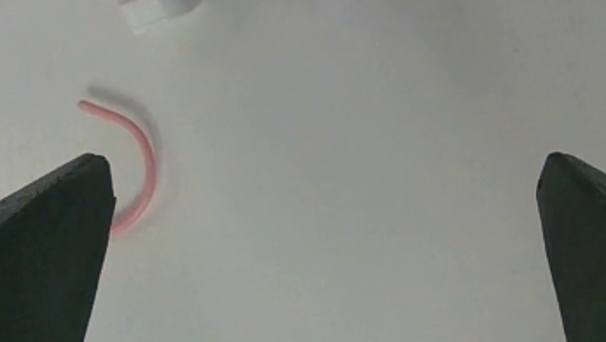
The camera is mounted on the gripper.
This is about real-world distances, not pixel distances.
Tell me the distance between the spot at pixel <60, 269> and the spot at pixel <383, 143>. Answer in a sentence.

As the crow flies, the spot at pixel <60, 269> to the spot at pixel <383, 143> is 18.1 cm.

Quick one: the spot at pixel <9, 56> or the spot at pixel <395, 313>, which is farther out from the camera? Answer in a sentence.

Between the spot at pixel <395, 313> and the spot at pixel <9, 56>, the more distant from the lens is the spot at pixel <9, 56>.

For the spot at pixel <383, 143> and the spot at pixel <60, 269>, whose distance to the camera is larger? Answer in a sentence.

When the spot at pixel <383, 143> and the spot at pixel <60, 269> are compared by camera distance, the farther is the spot at pixel <383, 143>.

Say the depth of the spot at pixel <337, 288>. Tell me briefly.

The depth of the spot at pixel <337, 288> is 28.7 cm.

